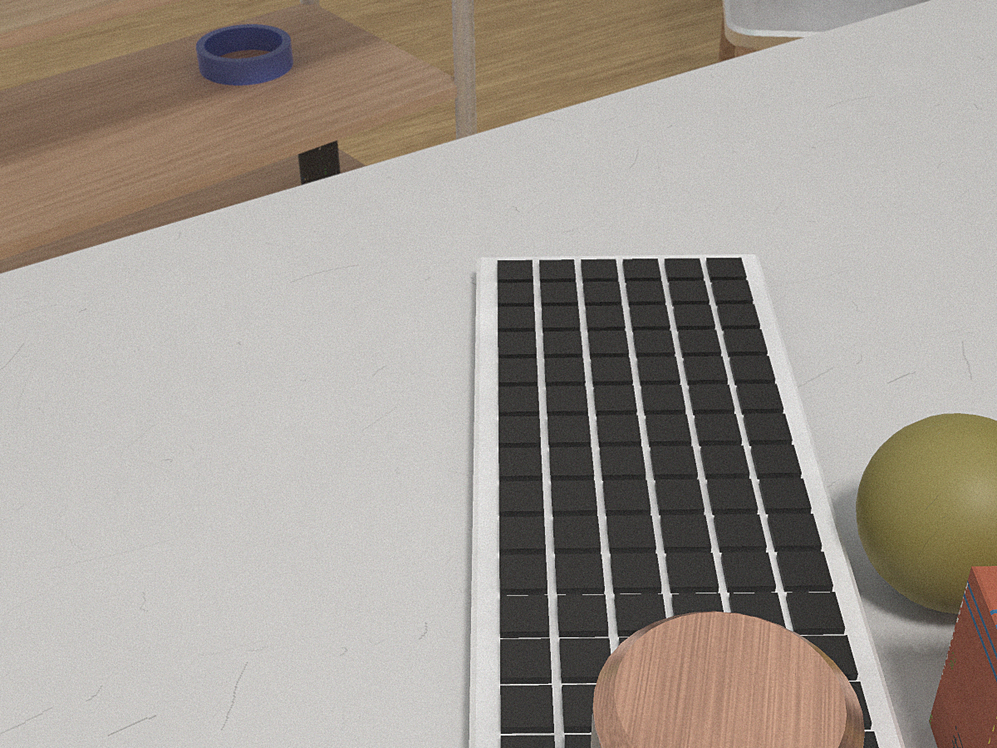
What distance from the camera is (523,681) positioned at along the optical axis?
16.58 inches

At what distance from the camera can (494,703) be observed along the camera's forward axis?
0.42 meters

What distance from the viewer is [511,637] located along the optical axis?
1.434 ft

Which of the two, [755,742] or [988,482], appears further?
[988,482]

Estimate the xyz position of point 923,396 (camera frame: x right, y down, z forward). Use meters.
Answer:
(0.175, 0.009, 0.559)

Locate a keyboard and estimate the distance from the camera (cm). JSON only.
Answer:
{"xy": [640, 484], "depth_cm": 49.2}

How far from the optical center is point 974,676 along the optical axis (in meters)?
0.38

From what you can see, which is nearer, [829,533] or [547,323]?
[829,533]

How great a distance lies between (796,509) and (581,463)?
79 millimetres

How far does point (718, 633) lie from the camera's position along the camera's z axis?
0.28 metres

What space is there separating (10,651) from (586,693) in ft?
0.64

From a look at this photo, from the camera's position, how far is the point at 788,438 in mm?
512

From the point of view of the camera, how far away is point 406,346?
0.59 m

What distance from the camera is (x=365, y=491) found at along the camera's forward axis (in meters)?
0.52

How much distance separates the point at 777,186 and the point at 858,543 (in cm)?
26.5

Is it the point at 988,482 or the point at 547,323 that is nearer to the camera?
the point at 988,482

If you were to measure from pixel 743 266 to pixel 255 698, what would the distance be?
0.30 m

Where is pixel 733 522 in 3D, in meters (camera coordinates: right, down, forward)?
(0.082, 0.052, 0.475)
